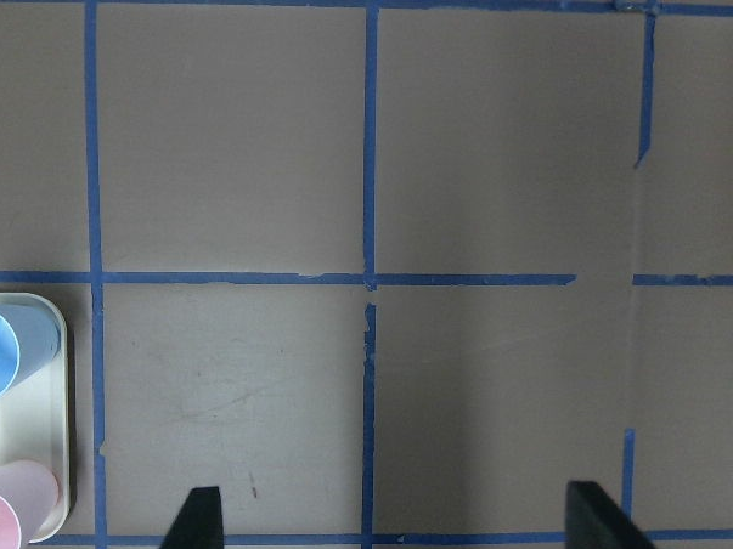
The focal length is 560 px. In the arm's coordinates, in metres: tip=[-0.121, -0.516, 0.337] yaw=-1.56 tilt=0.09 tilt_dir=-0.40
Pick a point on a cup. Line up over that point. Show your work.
Cup: pixel (16, 503)
Where the gripper would land: (350, 347)
Offset right in the picture ≈ -0.261 m
Offset up in the picture ≈ -0.105 m
Picture right, in the arm's axes = (cos(yaw), sin(yaw)) = (cos(-1.56), sin(-1.56)) = (0.011, -1.000)
Picture up, in the arm's axes = (-sin(yaw), cos(yaw)) = (1.000, 0.011)
Move = offset right · picture right + offset up · picture up = -0.261 · (0.011, -1.000) + (-0.105) · (1.000, 0.011) = (-0.108, 0.260) m
New position = tip + move = (-0.121, -0.516) + (-0.108, 0.260) = (-0.229, -0.256) m
Distance to move = √((-0.108)² + 0.260²) = 0.282 m
Lined up before moving (within 0.02 m)? 0.282 ≥ 0.02, so no
